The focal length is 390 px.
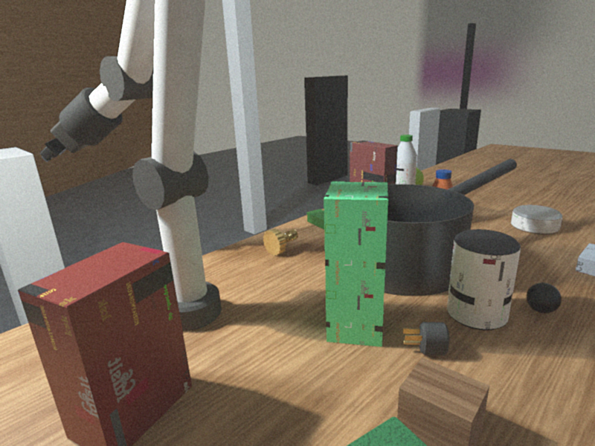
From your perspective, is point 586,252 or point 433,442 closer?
point 433,442

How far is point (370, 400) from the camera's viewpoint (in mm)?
396

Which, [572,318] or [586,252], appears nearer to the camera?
[572,318]

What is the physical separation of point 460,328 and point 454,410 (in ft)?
0.650

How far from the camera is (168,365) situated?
386mm

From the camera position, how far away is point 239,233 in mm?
2722

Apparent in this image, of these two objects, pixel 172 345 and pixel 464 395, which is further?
pixel 172 345

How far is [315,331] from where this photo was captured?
1.660 ft

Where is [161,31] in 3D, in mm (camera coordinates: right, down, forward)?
(-130, -184, 379)

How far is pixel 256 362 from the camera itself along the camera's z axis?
1.494 feet

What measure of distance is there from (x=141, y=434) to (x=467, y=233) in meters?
0.427

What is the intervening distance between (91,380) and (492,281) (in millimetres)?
424

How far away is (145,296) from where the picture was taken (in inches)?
13.72

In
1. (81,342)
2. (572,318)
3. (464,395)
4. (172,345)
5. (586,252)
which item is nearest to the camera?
(81,342)

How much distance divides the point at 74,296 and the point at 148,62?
0.363 meters

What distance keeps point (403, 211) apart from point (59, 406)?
0.584 metres

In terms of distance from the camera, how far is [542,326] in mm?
495

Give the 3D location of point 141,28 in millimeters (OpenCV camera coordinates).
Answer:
(-188, -235, 477)

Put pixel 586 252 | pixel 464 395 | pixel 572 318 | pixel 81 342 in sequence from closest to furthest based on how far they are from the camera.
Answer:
pixel 81 342 < pixel 464 395 < pixel 572 318 < pixel 586 252

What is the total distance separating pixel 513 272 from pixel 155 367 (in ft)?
1.343

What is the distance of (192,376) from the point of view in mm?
438

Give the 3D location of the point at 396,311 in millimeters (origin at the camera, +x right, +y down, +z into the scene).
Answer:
(135, 121, 539)

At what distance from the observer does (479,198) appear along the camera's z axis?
3.219 feet
